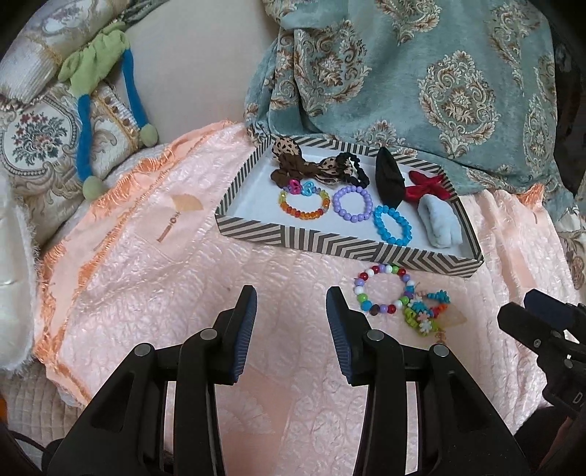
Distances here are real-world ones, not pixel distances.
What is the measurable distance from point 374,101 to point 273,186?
0.288m

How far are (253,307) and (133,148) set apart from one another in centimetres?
69.1

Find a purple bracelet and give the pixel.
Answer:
(352, 204)

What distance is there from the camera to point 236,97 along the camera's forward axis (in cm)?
48.1

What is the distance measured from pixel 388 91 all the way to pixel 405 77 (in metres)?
0.055

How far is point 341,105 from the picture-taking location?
402mm

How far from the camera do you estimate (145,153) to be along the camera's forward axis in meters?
0.527

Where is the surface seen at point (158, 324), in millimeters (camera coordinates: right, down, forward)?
(-123, 79, 175)

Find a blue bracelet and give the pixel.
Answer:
[391,225]

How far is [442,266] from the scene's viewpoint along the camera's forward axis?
0.709 feet

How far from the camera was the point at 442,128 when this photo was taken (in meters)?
0.352

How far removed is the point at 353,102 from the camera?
386mm

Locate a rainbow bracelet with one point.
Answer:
(303,205)

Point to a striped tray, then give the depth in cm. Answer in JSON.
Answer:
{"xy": [344, 249], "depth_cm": 23.4}

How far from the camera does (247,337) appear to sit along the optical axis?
8.8cm

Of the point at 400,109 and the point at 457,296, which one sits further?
the point at 400,109

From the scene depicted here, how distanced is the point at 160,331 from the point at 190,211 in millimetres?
193

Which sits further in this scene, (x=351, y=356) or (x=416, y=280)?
(x=416, y=280)

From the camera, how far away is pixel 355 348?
7.3cm

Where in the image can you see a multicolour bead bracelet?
(382, 293)

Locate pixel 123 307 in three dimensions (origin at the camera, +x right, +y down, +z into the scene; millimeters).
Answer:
(-171, 69, 179)

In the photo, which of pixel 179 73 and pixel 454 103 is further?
pixel 179 73
